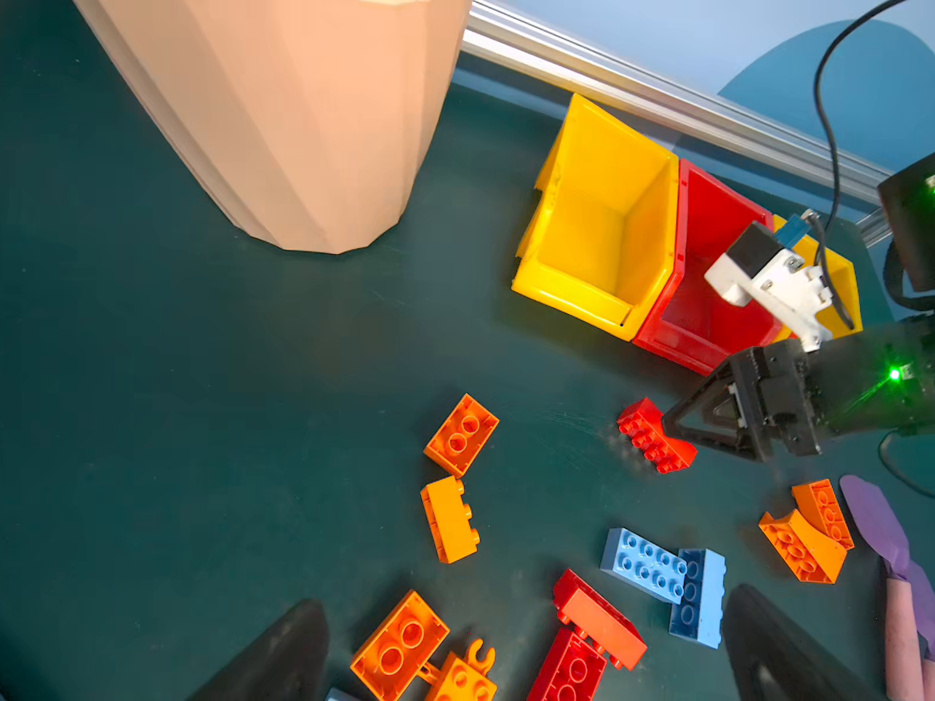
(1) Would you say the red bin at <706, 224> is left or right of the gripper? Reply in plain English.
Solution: My answer: right.
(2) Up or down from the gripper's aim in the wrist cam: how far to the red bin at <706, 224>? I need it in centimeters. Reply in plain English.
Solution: Around 4 centimeters up, I think.
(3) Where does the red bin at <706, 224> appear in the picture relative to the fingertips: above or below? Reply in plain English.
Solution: The red bin at <706, 224> appears above the fingertips in the picture.
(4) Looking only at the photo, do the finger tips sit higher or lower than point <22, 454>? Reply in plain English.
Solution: In the photo, the finger tips appear lower than point <22, 454>.
